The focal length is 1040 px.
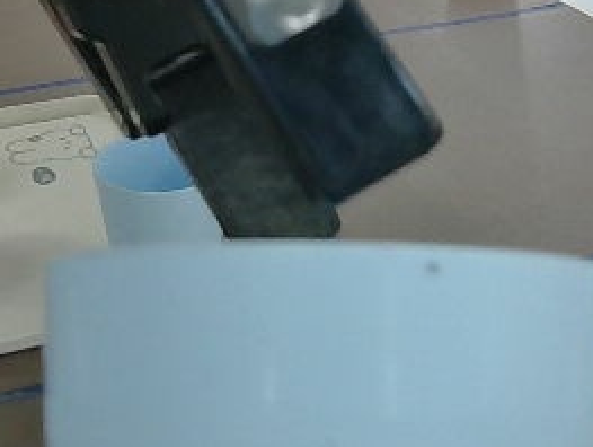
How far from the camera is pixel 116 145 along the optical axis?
1.955 ft

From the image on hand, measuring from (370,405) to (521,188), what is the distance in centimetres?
63.9

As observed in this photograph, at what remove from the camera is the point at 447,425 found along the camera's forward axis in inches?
4.17

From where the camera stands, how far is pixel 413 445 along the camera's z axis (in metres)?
0.105

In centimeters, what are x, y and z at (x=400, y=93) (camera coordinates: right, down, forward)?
(1.9, -2.4, 19.3)

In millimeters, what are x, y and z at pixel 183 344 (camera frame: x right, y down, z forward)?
(-11, 12, 105)

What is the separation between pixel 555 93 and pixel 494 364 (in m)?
0.785

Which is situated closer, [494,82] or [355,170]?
[355,170]

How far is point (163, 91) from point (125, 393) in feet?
0.419

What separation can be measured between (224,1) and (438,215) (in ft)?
1.721

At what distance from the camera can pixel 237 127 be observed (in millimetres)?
230

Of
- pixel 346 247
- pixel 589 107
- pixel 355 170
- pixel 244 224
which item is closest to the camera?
pixel 346 247

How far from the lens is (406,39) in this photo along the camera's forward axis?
0.969 m

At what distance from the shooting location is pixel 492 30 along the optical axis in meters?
0.990

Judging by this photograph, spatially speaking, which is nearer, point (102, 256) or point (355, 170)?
point (102, 256)

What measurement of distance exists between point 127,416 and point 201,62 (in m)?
0.128

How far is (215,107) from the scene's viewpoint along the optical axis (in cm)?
22.8

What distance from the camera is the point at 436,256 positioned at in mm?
105

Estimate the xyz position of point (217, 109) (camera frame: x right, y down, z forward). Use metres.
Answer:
(-0.017, -0.025, 0.229)

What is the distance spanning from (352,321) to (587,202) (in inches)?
24.98

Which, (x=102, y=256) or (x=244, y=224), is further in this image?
(x=244, y=224)

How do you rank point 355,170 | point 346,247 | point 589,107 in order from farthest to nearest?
1. point 589,107
2. point 355,170
3. point 346,247

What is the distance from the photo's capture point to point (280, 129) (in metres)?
0.187
